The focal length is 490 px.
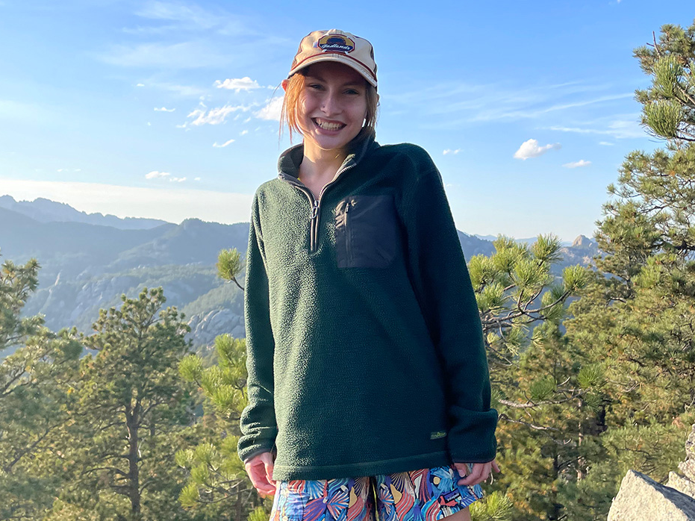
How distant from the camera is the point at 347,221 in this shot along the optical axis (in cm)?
122

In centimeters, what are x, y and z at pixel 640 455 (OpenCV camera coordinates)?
(428, 284, 696)

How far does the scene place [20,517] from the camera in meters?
11.8

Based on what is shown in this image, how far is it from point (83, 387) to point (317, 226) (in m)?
15.6

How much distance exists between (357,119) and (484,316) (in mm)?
2207

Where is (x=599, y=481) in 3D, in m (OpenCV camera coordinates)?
(5.12, 4.47, 9.72)

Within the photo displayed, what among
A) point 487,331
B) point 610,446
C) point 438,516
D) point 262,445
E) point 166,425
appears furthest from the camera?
point 166,425

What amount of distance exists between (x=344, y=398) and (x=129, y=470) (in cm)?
1553

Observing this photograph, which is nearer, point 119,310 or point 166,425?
point 119,310

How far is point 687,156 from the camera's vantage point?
604cm

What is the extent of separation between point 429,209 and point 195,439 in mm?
15013

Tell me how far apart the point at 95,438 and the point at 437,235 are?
15.0m

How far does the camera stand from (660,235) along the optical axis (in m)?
6.89

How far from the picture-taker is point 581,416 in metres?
12.0

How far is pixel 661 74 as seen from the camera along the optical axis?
4.31m

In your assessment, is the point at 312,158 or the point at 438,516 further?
the point at 312,158

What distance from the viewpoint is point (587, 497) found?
9.67 metres

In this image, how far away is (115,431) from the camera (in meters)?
14.7

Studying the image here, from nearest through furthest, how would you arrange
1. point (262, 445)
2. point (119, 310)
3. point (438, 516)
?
point (438, 516) < point (262, 445) < point (119, 310)

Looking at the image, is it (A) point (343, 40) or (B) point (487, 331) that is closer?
(A) point (343, 40)

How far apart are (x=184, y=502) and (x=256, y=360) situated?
2.48 m

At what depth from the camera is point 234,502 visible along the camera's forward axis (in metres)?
11.2

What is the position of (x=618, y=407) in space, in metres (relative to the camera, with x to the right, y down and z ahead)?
(6.71, 3.64, 11.83)
